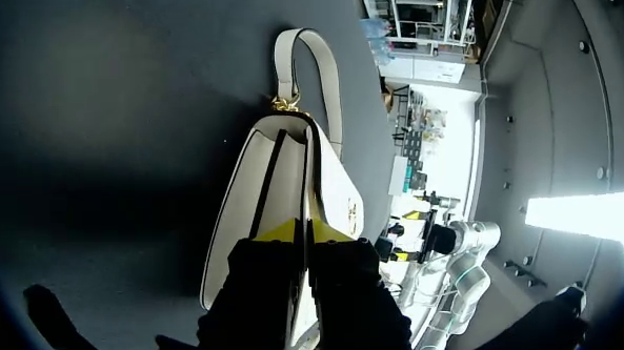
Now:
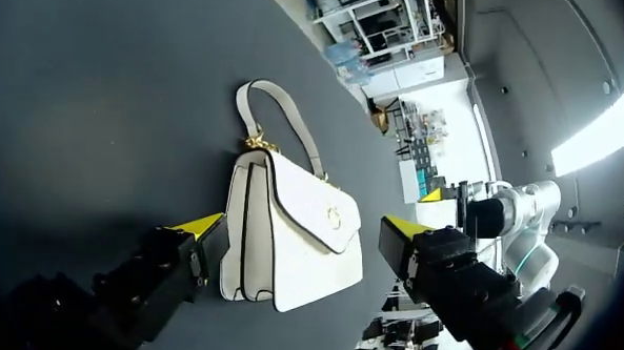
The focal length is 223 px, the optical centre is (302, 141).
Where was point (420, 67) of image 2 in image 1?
[439, 66]
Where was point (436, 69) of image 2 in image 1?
[453, 73]
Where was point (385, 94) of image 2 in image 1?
[398, 78]
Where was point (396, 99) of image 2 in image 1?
[406, 86]
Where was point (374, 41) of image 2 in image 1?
[404, 26]
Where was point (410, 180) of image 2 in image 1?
[400, 172]
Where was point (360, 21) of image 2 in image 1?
[398, 5]
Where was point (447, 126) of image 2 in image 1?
[445, 129]
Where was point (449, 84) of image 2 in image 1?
[461, 91]
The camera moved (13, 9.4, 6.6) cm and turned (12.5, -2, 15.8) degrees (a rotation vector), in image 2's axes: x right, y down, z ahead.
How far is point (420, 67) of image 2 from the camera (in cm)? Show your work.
Match in image 1: (439, 66)
Lens distortion: too large to triangulate
Depth by eye ≈ 428.0 cm
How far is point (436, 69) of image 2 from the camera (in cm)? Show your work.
Match in image 1: (453, 73)
Lens distortion: too large to triangulate
Depth by eye ≈ 433.6 cm
